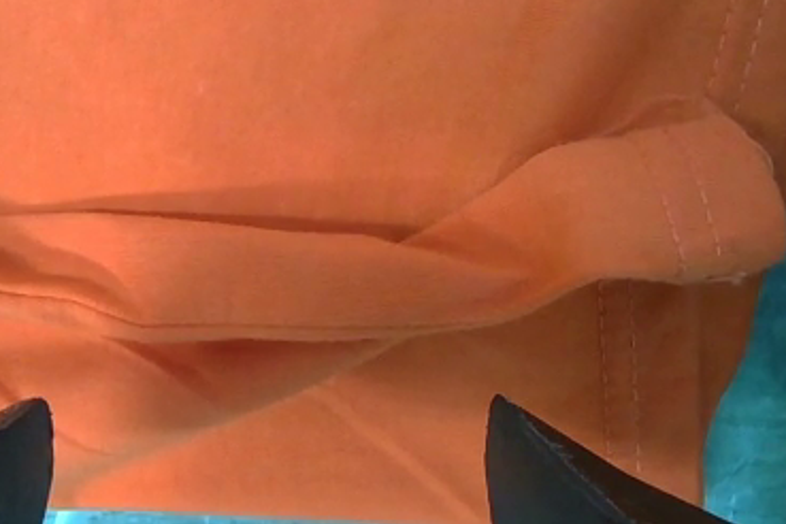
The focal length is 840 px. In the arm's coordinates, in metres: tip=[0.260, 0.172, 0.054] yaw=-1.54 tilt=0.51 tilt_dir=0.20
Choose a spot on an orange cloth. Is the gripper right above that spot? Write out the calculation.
Orange cloth: at (265, 141)
Spot straight below the gripper: (285, 348)
Offset right in the image ~ -0.006 m
Offset up in the image ~ 0.042 m
Image right, in the arm's axes = (cos(yaw), sin(yaw)) = (cos(-1.54), sin(-1.54)) = (0.031, -1.000)
Image up, in the arm's axes = (-sin(yaw), cos(yaw)) = (1.000, 0.031)
Move = offset right * image right + offset up * image up = -0.006 * (0.031, -1.000) + 0.042 * (1.000, 0.031) = (0.042, 0.007) m
New position = tip + move = (0.260, 0.172) + (0.042, 0.007) = (0.302, 0.179) m
Length of the move = sqrt(0.042**2 + 0.007**2) = 0.043 m
Lined up (within 0.02 m)? 0.043 >= 0.02, so no
